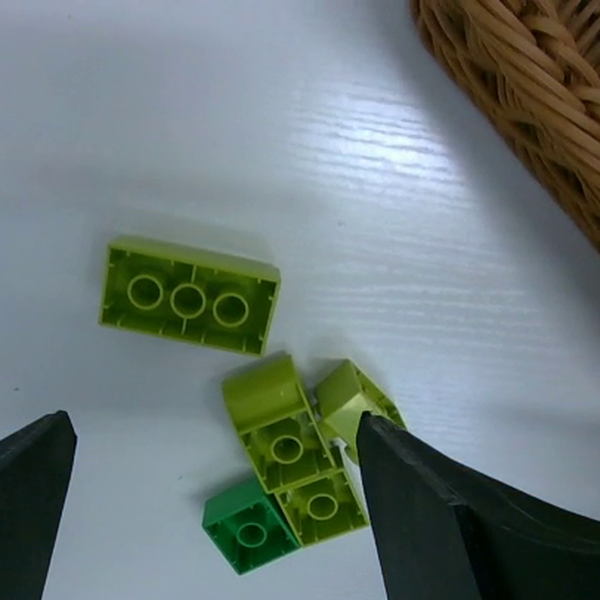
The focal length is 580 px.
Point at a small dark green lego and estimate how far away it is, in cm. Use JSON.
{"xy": [244, 523], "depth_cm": 24.8}
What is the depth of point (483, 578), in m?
0.076
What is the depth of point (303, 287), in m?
0.231
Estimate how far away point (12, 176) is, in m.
0.219
